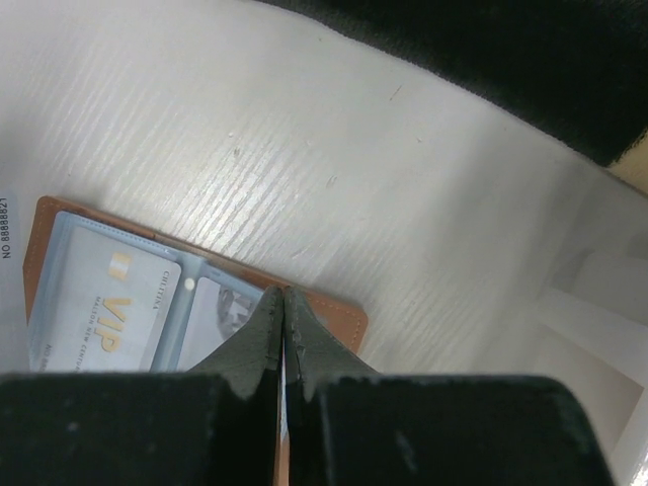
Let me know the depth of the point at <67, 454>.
Approx. 0.029 meters

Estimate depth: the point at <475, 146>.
Approx. 0.181 meters

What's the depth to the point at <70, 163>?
Approx. 0.193 meters

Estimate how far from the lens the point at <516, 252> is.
Approx. 0.183 meters

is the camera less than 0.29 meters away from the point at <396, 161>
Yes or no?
Yes

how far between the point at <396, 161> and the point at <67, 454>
Approx. 0.168 meters

